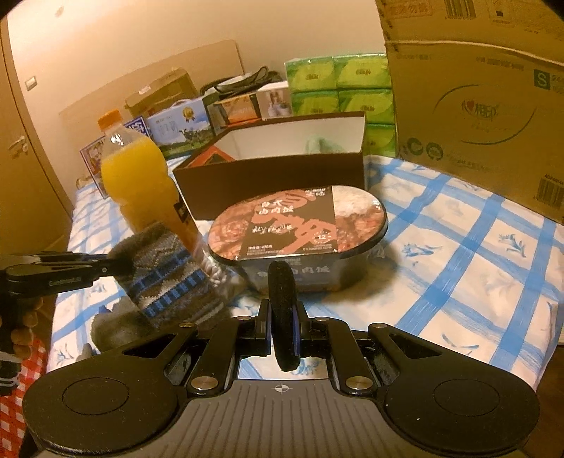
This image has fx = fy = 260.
- the spot at pixel [423, 149] observed depth (inches): 18.4
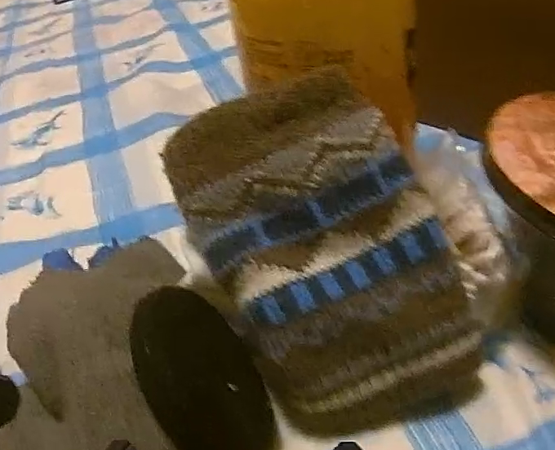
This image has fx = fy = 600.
- the spot at pixel [357, 58] observed depth (inches): 9.9
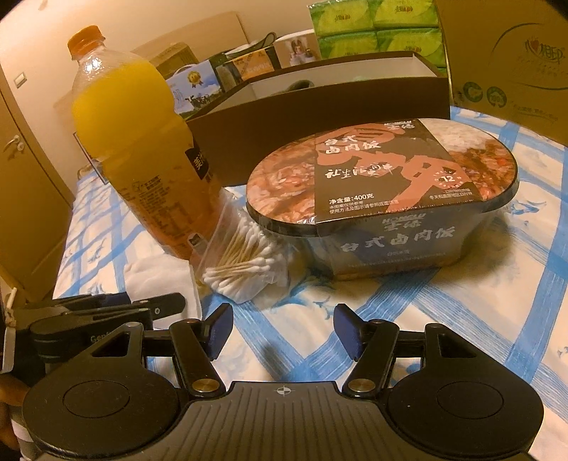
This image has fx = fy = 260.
- the spot at pixel [174, 342] observed depth (inches): 3.1
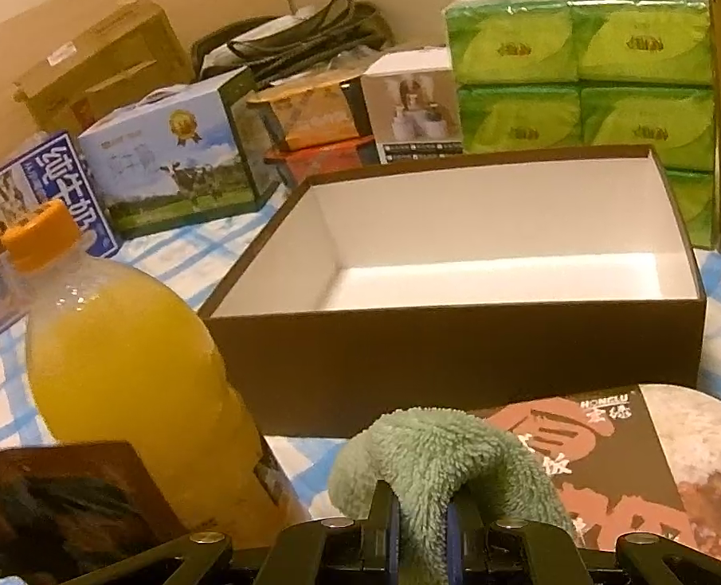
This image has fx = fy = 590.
- the spot at pixel [342, 154] observed depth (inches): 31.3
